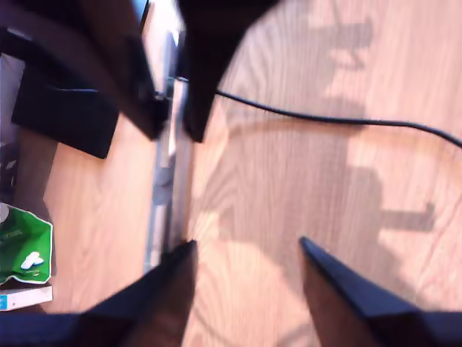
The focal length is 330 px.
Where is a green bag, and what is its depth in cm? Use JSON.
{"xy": [26, 238], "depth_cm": 39.9}
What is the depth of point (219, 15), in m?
0.074
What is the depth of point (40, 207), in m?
0.405
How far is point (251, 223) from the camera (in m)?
0.285
